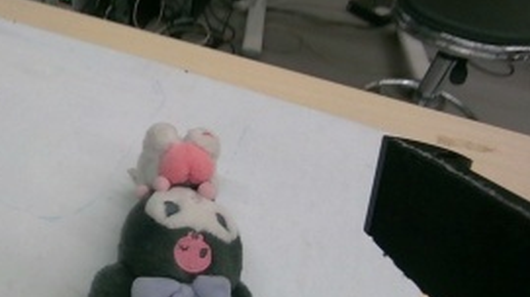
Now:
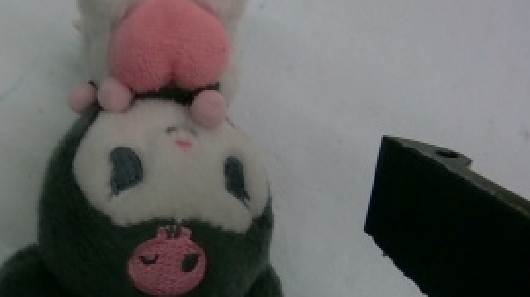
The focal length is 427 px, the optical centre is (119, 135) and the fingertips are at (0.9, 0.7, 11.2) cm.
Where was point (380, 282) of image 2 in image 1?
out of view
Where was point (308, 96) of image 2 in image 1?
[257, 215]
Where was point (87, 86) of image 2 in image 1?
[144, 186]
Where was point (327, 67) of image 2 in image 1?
[265, 201]
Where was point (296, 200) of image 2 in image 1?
[257, 267]
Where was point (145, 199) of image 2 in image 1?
[182, 219]
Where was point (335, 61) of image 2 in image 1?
[269, 199]
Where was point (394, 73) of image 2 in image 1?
[301, 205]
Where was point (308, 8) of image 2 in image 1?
[252, 174]
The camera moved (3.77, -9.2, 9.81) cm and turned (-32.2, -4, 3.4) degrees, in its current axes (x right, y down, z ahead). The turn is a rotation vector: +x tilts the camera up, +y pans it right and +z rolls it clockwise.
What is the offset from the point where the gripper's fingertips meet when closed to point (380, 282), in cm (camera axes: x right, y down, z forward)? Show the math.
In image 1: out of view, so can't triangulate
Estimated depth ≈ 13.6 cm
Right of the camera = (x - centre x) · depth / focal length = (380 - 119) · 13.6 / 427 = 8.3 cm
Down from the camera = (y - centre y) · depth / focal length = (282 - 135) · 13.6 / 427 = 4.7 cm
Offset = (right, down, depth) - fingertips = (8.3, 4.7, 13.6) - (0.9, 0.7, 11.2) = (7.4, 4.0, 2.4) cm
Between the fingers? no
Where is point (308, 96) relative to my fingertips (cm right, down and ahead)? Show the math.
In image 1: (257, 215)
Lens distortion: small
Without the rotation = (257, 215) rotated by (32.2, 4, -3.4) degrees = (299, -46)
Shift in y = -46 - 96 = -142 px
Pixels from centre = -46 - 135 = -181 px
Depth = (focal length · move down - pixels from centre · move ahead) / shift = (427 · (-9.2) - (-181) · 9.81) / (-142) = (-3928.4 - (-1775.61)) / (-142) = -2152.79 / (-142) = 15.2 cm
Right of the camera = (x - centre x) · depth / focal length = (308 - 119) · 15.2 / 427 = 6.7 cm
Down from the camera = (y - centre y) · depth / focal length = (96 - 135) · 15.2 / 427 = -1.4 cm
Offset = (right, down, depth) - fingertips = (6.7, -1.4, 15.2) - (0.9, 0.7, 11.2) = (5.8, -2.1, 4.0) cm
Between the fingers? no
